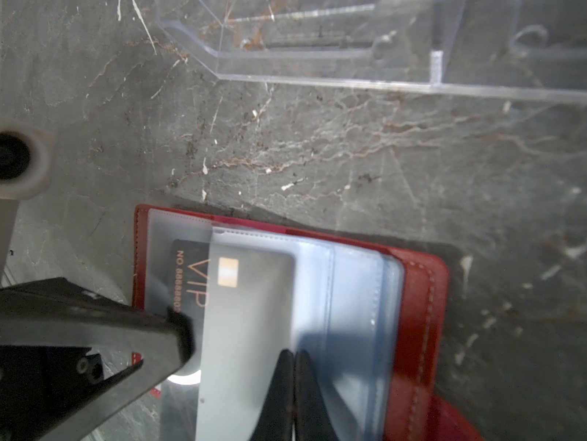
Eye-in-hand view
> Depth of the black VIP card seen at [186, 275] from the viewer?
The depth is 125 millimetres.
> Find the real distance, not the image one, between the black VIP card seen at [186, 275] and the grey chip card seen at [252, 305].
42 millimetres or so.
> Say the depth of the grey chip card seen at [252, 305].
Maybe 105 millimetres.
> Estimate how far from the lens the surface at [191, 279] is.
Somewhere near 124 millimetres.
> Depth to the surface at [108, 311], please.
It's about 106 millimetres away.
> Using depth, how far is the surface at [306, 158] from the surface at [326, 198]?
About 17 millimetres, straight-line.
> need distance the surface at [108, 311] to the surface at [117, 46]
That's roughly 171 millimetres.
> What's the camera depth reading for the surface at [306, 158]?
About 99 millimetres.
